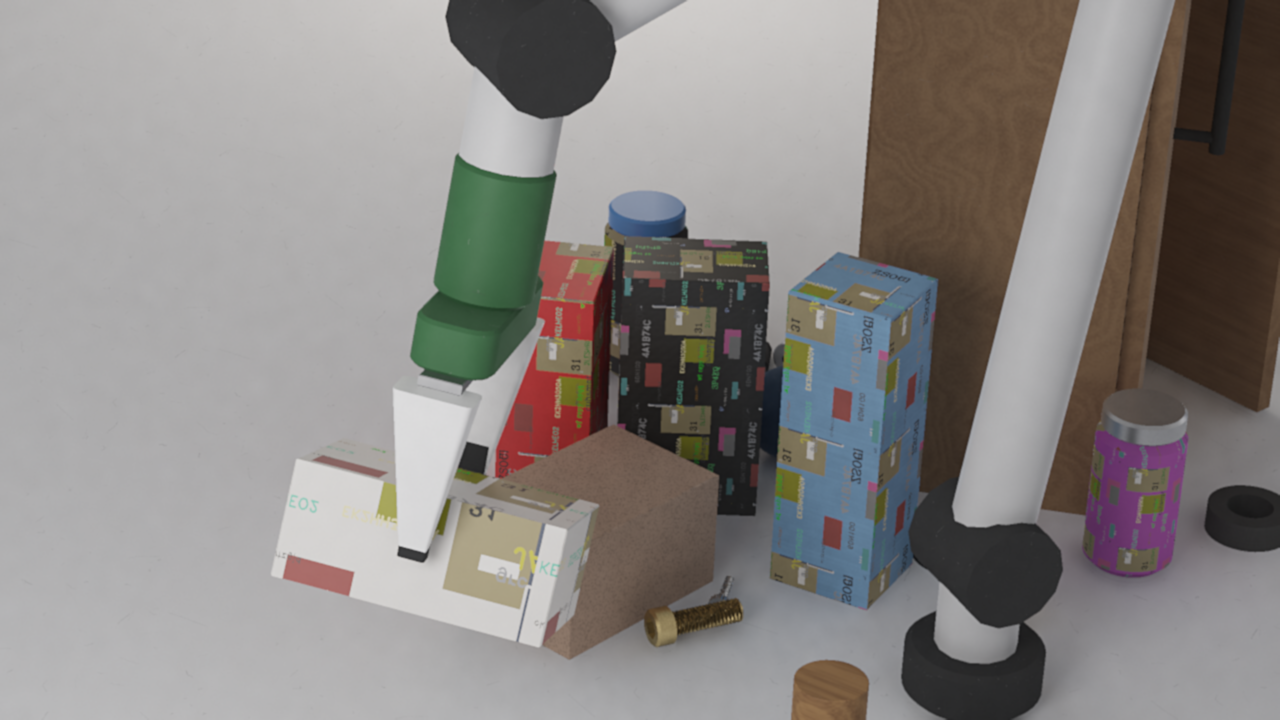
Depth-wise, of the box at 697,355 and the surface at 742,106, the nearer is the box at 697,355.
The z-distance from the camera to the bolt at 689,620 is 1.96 meters.
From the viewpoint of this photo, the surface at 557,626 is 1.70 meters away.
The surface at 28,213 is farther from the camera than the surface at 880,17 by 0.50 meters.
